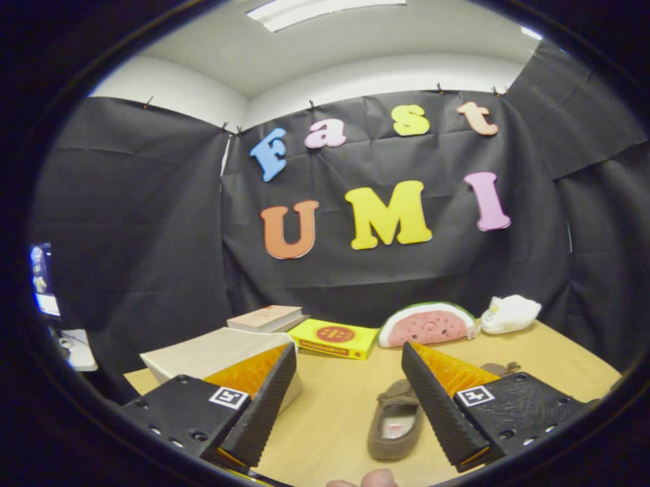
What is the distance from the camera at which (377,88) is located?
3.242ft

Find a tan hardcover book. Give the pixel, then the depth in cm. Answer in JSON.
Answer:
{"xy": [268, 316], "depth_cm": 75.9}

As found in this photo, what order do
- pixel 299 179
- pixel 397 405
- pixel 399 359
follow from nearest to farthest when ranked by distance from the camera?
pixel 397 405 < pixel 399 359 < pixel 299 179

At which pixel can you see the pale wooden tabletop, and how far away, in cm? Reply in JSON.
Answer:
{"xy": [349, 406], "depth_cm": 29.6}

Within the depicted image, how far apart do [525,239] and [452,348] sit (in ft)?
2.200

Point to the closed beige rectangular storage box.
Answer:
(207, 355)

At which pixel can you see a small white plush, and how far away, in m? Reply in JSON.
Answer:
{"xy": [510, 314], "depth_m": 0.424}

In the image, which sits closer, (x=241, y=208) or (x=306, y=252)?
(x=306, y=252)

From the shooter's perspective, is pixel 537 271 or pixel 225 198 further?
pixel 225 198

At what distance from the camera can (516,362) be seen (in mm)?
272

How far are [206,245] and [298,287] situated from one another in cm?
62.4

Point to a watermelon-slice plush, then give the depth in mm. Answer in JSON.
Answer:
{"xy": [426, 324], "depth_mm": 534}

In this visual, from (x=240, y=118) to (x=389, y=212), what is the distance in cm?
173.2

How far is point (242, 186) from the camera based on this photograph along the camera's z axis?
47.91 inches

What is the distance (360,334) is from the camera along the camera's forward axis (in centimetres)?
62.0

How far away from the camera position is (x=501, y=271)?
705 mm

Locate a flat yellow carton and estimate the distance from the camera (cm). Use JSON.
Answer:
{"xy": [332, 338], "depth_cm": 60.1}

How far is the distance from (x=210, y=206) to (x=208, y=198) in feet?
0.196

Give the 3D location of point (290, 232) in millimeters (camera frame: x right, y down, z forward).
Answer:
(-179, -65, 1104)

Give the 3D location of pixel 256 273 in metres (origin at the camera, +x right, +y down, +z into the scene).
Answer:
(-0.374, 0.184, 1.139)

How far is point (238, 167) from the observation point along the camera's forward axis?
1.237 meters

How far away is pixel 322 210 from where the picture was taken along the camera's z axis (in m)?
1.052

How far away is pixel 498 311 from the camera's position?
46.9 cm
